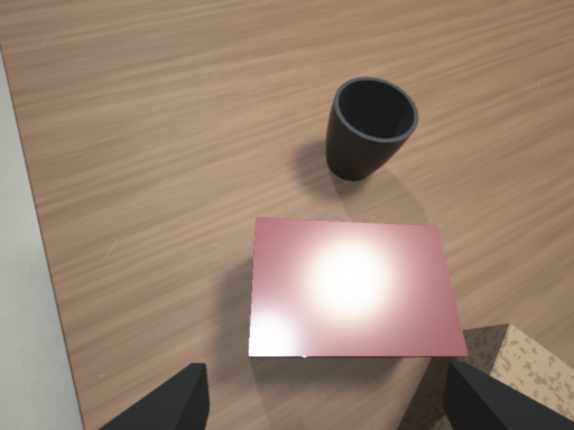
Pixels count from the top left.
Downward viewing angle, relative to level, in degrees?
63
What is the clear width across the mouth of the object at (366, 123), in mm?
53
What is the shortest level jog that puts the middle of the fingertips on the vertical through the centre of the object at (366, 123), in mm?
171
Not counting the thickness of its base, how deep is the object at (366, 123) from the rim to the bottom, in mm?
57
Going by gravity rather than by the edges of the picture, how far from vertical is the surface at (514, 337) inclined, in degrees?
89
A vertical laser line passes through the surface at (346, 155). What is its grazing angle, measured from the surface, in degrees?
7
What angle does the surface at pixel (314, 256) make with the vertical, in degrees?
90
